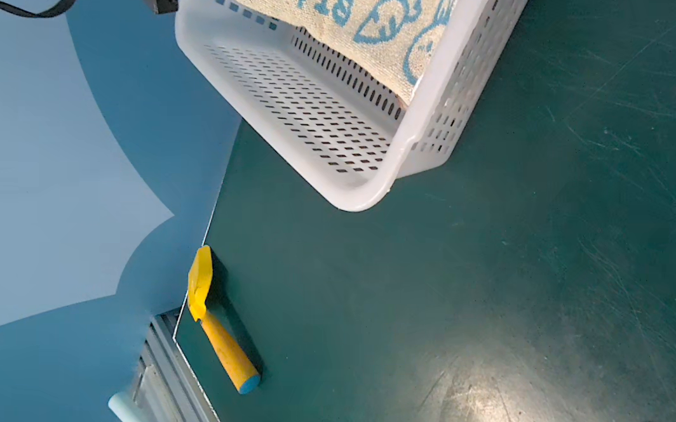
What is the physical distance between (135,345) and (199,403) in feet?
0.592

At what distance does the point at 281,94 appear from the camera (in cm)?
38.9

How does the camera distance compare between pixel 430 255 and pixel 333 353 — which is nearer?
pixel 430 255

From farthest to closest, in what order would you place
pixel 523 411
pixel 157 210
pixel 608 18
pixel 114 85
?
pixel 157 210
pixel 114 85
pixel 523 411
pixel 608 18

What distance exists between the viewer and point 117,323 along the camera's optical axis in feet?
2.298

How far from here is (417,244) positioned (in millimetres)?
358

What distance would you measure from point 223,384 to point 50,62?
1.250 ft

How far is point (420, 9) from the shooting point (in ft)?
0.996

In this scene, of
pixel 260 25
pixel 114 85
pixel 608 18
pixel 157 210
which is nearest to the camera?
pixel 608 18

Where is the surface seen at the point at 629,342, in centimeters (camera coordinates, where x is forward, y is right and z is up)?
(22.9, 17.7, -7.6)

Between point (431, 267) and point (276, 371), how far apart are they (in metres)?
0.237

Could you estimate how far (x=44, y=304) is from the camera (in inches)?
25.01

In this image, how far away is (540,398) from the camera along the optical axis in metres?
0.269

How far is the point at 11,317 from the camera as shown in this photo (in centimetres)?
62.3

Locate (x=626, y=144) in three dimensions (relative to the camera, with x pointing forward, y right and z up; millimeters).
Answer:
(238, 181, 40)

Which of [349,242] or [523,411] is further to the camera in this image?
[349,242]

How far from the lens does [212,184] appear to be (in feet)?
2.143

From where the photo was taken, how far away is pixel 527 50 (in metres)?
0.294

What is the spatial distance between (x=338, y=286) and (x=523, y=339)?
0.194m

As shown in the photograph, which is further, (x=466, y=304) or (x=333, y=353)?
(x=333, y=353)

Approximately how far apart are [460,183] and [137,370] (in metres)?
0.639

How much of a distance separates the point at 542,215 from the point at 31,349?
67.4 centimetres

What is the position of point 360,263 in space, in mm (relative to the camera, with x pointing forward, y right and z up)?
(407, 25, -46)
